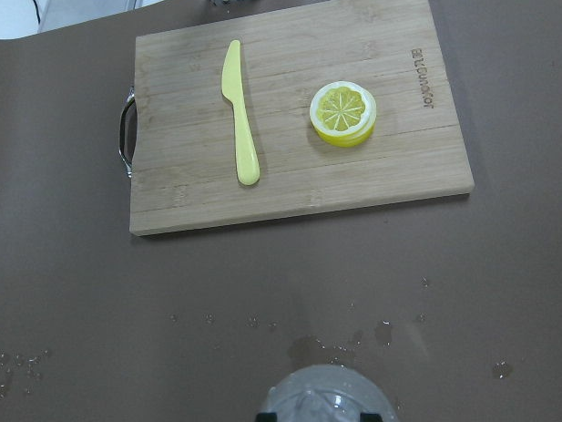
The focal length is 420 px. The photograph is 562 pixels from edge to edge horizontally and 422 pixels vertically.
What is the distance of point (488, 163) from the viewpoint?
1.302 ft

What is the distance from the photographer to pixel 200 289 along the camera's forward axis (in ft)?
1.33

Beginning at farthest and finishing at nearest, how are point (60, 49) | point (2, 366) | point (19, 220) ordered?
1. point (60, 49)
2. point (19, 220)
3. point (2, 366)

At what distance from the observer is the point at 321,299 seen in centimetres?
38.4

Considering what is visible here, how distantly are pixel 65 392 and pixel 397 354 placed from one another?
12.14 inches

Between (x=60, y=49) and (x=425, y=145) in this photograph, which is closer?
(x=425, y=145)

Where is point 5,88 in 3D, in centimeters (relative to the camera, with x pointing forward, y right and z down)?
(52.1, -34.2, -15.2)

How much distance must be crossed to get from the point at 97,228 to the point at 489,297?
15.12 inches

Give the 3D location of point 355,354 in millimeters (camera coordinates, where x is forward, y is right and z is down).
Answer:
(366, 65, 124)

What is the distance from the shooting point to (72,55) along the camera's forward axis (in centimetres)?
52.0

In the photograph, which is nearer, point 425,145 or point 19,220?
point 425,145

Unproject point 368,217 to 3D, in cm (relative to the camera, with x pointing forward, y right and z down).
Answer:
(40.0, 8.3, 0.6)

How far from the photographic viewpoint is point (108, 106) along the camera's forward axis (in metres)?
0.49

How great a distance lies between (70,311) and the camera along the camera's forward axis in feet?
1.38

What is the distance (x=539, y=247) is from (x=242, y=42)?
0.36 metres

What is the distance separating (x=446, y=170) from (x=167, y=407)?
1.087 feet

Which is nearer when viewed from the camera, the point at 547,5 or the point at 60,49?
the point at 547,5

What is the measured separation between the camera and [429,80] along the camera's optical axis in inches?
16.32

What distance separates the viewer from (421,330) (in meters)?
0.36

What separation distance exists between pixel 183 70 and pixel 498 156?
33.8 centimetres

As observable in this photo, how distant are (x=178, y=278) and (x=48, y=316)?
0.14 metres

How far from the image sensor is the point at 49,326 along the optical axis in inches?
16.46

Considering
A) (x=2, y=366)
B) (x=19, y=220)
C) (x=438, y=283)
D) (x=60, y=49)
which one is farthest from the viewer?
(x=60, y=49)
